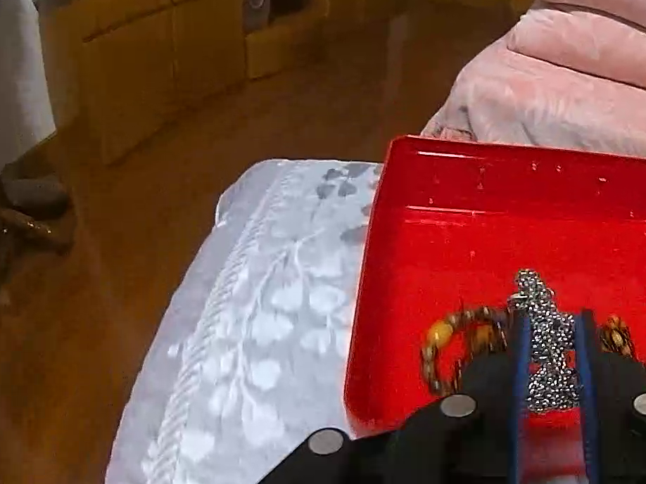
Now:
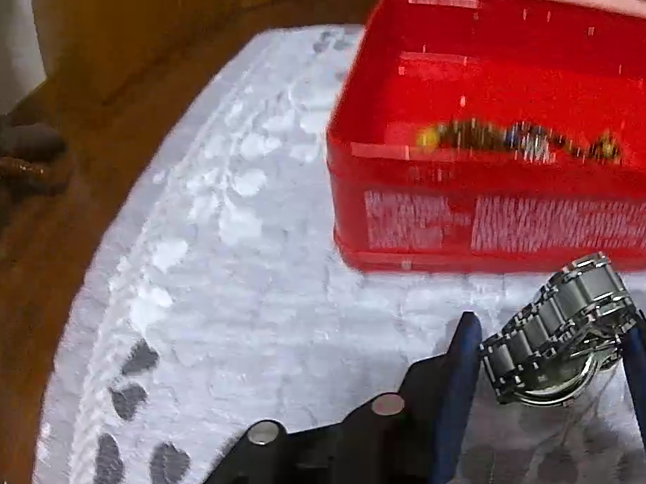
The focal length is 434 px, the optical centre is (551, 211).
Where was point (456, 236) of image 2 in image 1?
hidden
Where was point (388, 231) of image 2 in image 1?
hidden
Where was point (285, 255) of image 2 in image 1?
hidden
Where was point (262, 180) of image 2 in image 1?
[277, 372]
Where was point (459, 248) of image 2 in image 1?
hidden
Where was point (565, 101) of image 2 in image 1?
[576, 261]
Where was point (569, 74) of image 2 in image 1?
[580, 222]
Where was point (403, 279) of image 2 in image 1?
out of view
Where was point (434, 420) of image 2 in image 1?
on the gripper
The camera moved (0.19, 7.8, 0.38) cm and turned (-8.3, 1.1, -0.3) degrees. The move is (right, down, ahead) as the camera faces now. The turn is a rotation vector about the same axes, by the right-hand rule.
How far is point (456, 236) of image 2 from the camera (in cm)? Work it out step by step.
Same point in image 1: hidden, so can't triangulate
Estimated depth ≈ 17.7 cm
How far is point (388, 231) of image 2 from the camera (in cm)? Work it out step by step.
Same point in image 1: hidden, so can't triangulate
Estimated depth ≈ 16.7 cm
